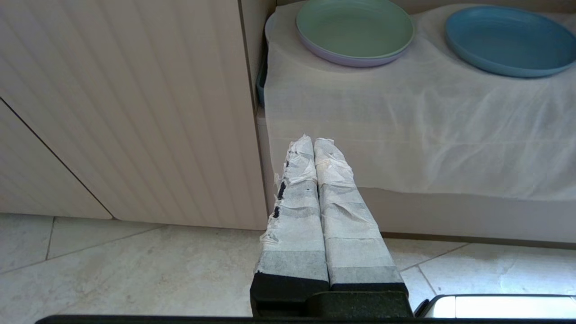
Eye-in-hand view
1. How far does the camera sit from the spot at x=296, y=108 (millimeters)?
463 millimeters
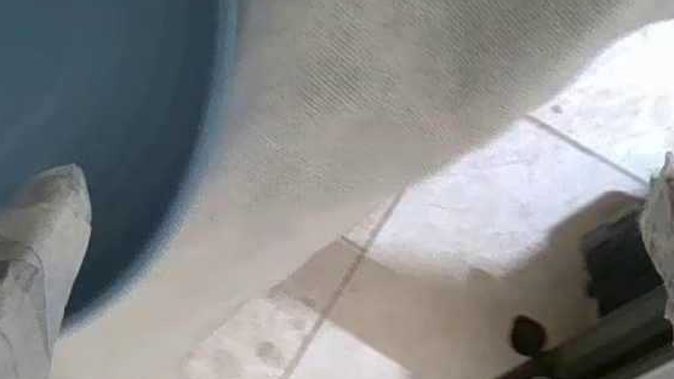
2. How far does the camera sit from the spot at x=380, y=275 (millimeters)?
718 millimeters
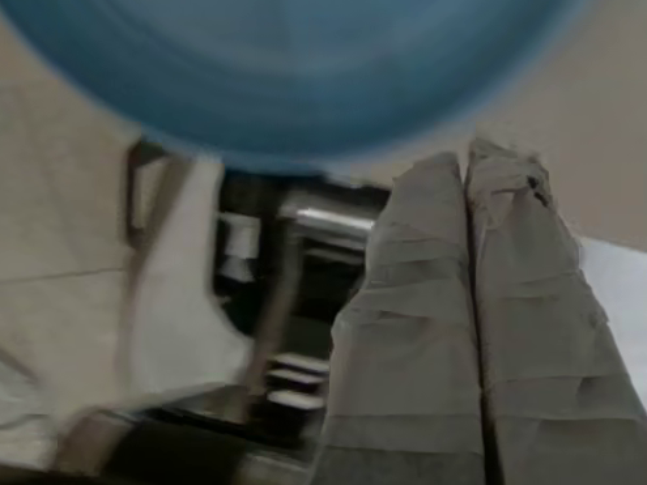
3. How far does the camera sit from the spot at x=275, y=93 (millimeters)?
259 millimeters
